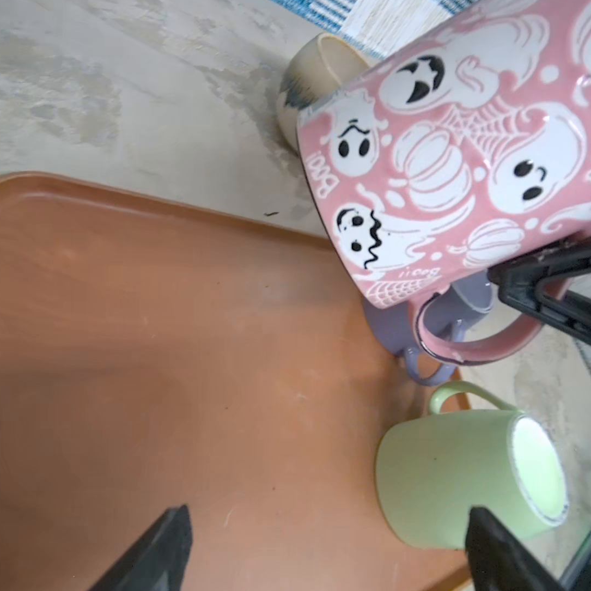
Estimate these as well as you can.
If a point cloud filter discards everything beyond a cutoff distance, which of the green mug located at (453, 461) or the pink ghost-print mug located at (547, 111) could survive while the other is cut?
The pink ghost-print mug.
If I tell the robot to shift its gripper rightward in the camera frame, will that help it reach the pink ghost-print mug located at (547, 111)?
Yes.
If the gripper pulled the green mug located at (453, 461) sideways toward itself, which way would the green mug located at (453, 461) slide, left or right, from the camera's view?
Left.
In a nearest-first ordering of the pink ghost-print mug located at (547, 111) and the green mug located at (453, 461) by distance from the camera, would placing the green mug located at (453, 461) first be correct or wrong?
Wrong.
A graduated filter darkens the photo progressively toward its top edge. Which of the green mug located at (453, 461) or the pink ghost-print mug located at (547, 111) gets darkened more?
The pink ghost-print mug.
